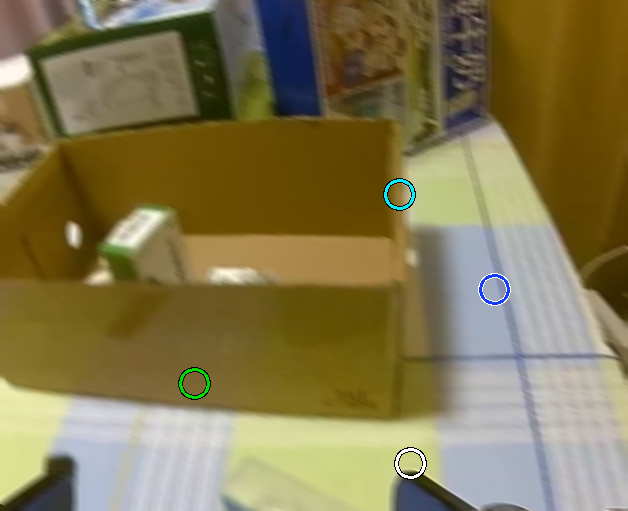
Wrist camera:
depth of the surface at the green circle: 37.8 cm
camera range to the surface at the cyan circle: 36.8 cm
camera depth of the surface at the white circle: 35.2 cm
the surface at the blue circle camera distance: 48.0 cm
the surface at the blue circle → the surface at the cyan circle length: 16.9 cm
